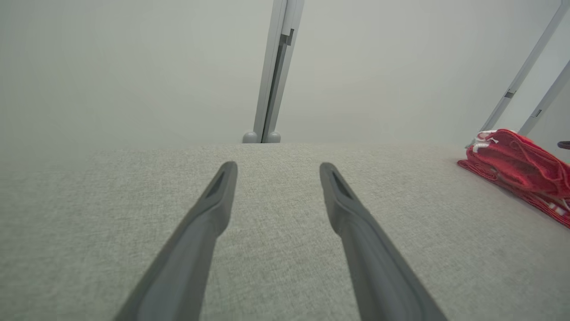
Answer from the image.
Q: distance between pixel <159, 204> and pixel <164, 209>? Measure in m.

Straight line: 0.007 m.

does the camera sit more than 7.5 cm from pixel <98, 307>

yes

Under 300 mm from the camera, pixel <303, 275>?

yes

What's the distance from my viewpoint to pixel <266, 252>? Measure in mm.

About 143 mm.

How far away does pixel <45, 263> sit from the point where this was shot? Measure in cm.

The depth is 11.0 cm.

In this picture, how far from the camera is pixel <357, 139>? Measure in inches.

It's about 29.4 in away.

